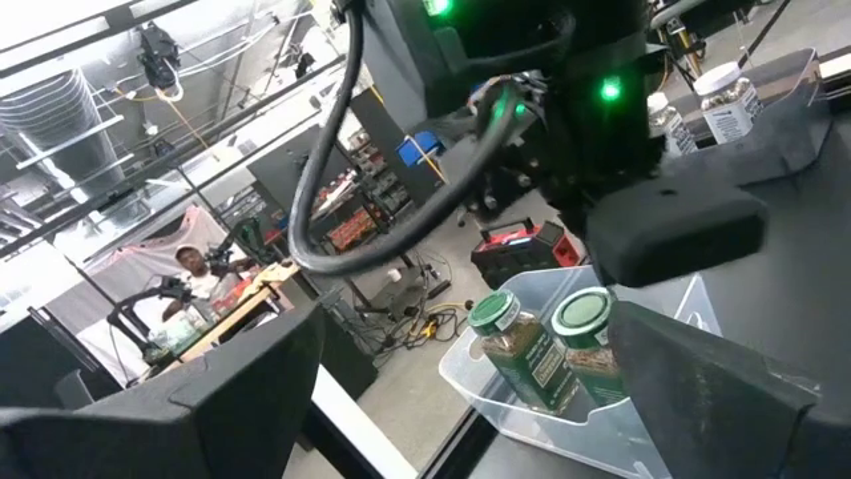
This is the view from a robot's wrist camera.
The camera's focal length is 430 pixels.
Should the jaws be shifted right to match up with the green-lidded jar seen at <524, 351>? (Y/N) Y.
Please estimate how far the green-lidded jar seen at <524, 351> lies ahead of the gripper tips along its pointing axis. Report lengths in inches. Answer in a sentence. Looking down the gripper's axis, the fingertips are behind the green-lidded jar seen at <524, 351> by 7.7 in.
